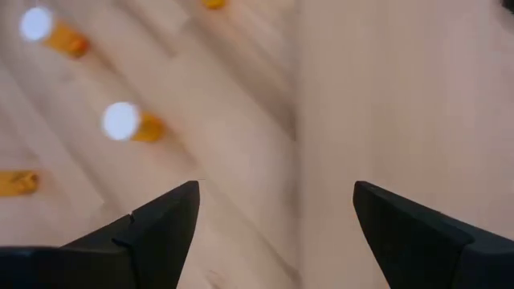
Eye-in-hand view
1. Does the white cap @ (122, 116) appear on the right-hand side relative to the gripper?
No
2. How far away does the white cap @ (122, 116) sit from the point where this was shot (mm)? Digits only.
299
